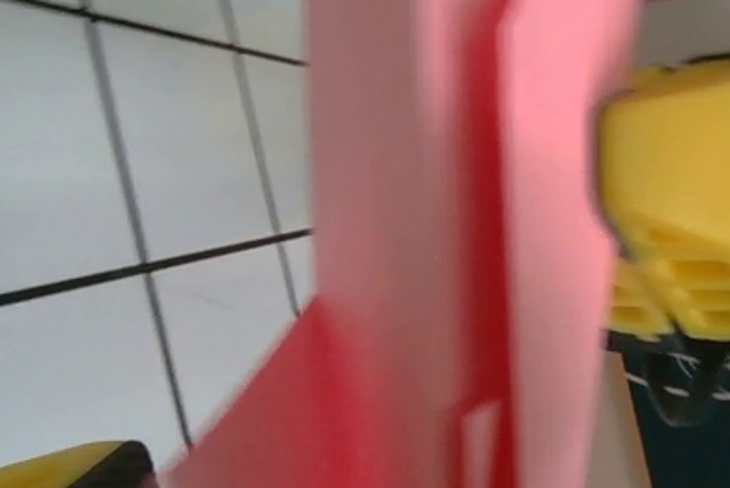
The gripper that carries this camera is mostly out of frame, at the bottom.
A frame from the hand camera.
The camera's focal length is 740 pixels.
### How far must I translate sideways so my jaws align with the pink-red paper @ x=452, y=292?
0.4 cm left

### I'd like to know the vertical offset, gripper frame, from my fingers' line to the pink-red paper @ x=452, y=292.
2.5 cm up

